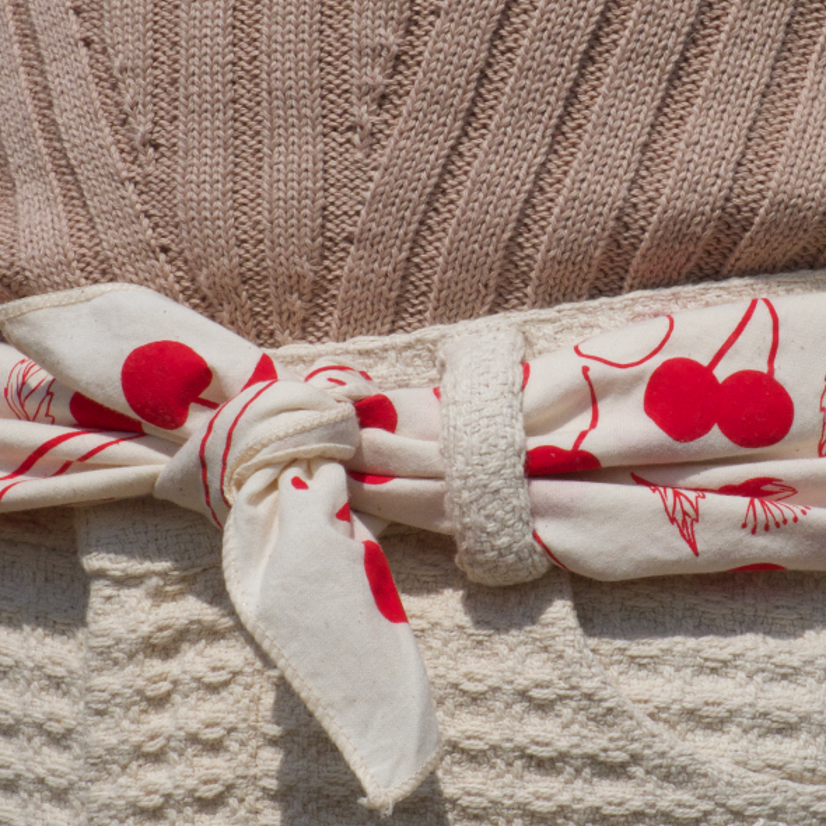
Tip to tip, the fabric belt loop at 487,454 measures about 0.06 m.
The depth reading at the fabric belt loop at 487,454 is 0.48 m.
